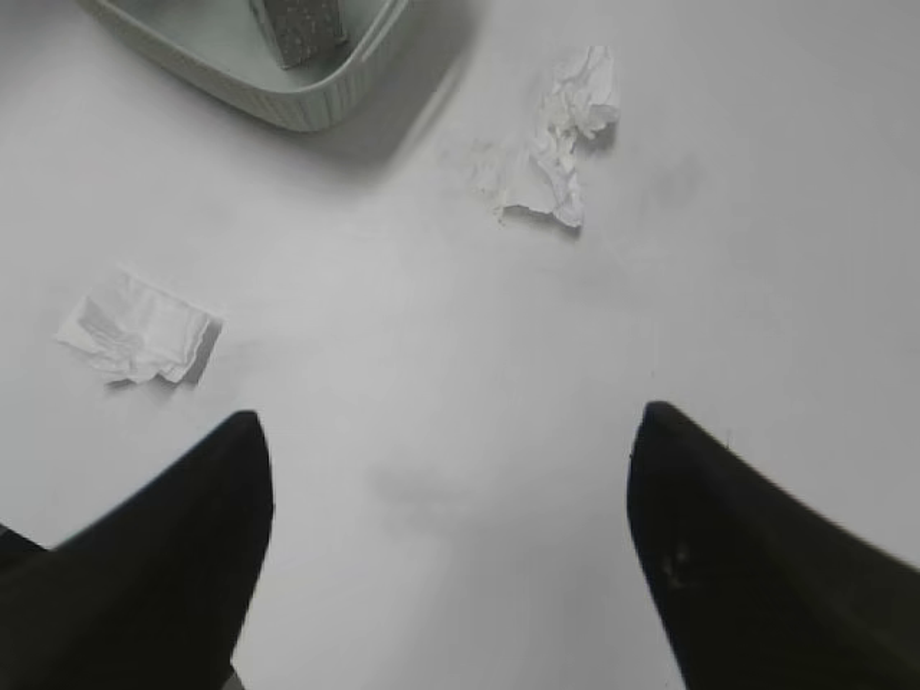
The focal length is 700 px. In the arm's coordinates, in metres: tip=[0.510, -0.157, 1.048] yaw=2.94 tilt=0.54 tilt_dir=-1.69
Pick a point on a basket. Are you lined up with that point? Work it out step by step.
Basket: at (309, 89)
Spot straight below the gripper: (473, 417)
Error right in the picture: about -0.066 m
Error up in the picture: about 0.142 m
Picture right, in the arm's axes = (cos(yaw), sin(yaw)) = (cos(2.94), sin(2.94)) = (-0.980, 0.200)
Picture up, in the arm's axes = (-sin(yaw), cos(yaw)) = (-0.200, -0.980)
Move = error right * picture right + error up * picture up = -0.066 * (-0.980, 0.200) + 0.142 * (-0.200, -0.980) = (0.036, -0.152) m
Goal = tip + move = (0.510, -0.157) + (0.036, -0.152) = (0.546, -0.309) m
Distance to move = sqrt(0.036^2 + (-0.152)^2) = 0.156 m
Lined up (within 0.02 m)? 0.156 >= 0.02, so no
